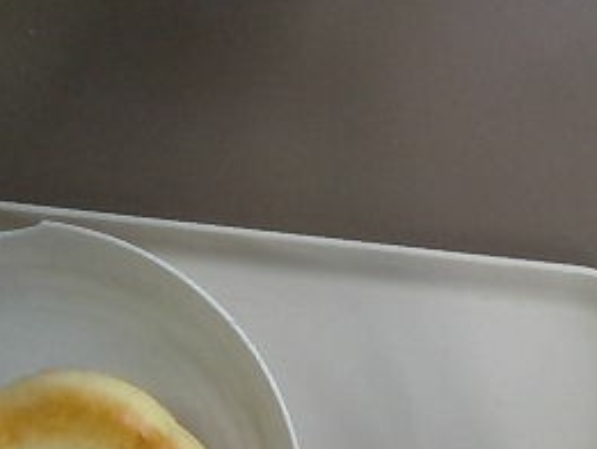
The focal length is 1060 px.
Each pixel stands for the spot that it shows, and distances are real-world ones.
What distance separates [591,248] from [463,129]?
0.06 meters

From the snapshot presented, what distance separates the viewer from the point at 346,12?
392mm

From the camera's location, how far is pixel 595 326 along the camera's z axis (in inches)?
14.01

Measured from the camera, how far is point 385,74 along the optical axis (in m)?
0.39

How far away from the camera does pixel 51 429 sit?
338 millimetres

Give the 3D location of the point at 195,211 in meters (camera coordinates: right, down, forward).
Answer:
(-0.036, -0.004, 0.381)

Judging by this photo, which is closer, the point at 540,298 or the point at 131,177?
the point at 540,298

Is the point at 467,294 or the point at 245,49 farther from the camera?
the point at 245,49

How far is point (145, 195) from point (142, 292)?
40mm

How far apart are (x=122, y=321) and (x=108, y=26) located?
0.360 feet

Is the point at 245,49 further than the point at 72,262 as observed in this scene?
Yes

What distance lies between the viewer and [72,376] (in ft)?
1.14

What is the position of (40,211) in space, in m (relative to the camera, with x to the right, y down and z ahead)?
(-0.088, -0.004, 0.381)

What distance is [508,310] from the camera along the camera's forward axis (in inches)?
14.20

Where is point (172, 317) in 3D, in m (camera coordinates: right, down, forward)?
(-0.041, 0.031, 0.359)

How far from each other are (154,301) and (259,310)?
3.6 cm

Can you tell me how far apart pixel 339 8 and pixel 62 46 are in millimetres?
101

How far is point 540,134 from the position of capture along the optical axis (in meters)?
0.37

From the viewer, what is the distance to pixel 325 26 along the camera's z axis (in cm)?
39.1

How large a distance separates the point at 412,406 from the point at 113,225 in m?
0.12

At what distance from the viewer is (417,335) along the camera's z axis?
1.189 feet
